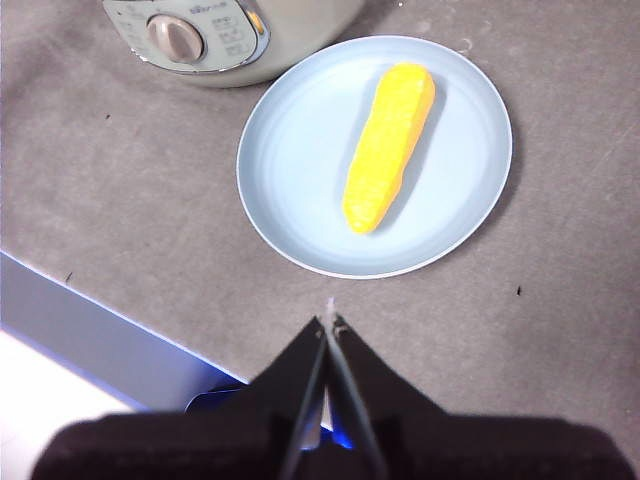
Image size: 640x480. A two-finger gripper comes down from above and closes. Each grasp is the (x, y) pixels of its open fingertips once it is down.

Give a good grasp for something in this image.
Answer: [[350, 152], [424, 169]]

